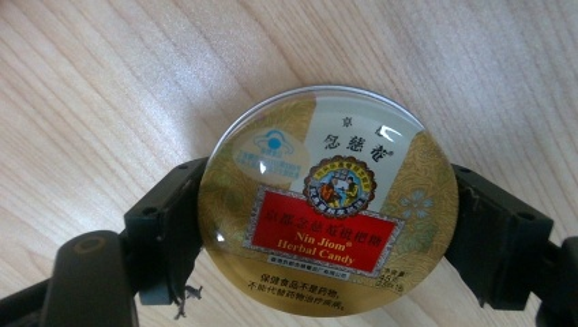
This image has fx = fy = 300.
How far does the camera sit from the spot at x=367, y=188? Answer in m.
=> Estimated at 0.07 meters.
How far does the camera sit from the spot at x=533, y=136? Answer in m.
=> Estimated at 0.09 meters.
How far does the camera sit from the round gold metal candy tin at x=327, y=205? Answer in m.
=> Estimated at 0.07 meters.
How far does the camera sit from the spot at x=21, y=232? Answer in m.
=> Estimated at 0.11 meters.
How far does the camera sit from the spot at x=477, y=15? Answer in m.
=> Estimated at 0.08 meters.
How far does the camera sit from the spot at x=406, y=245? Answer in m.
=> Estimated at 0.08 meters.
